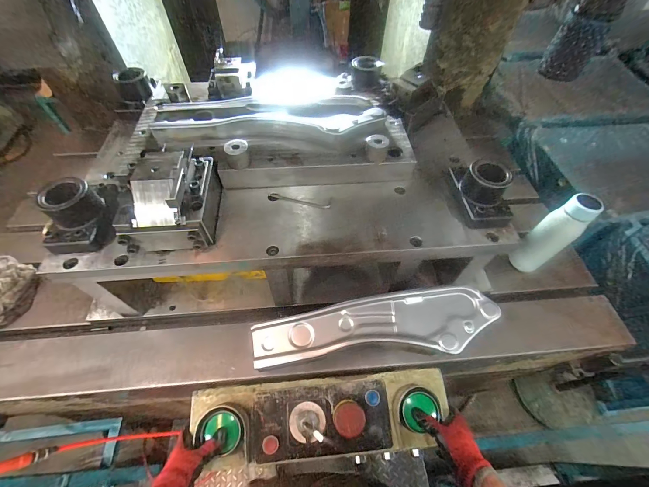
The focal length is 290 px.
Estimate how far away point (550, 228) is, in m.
0.612
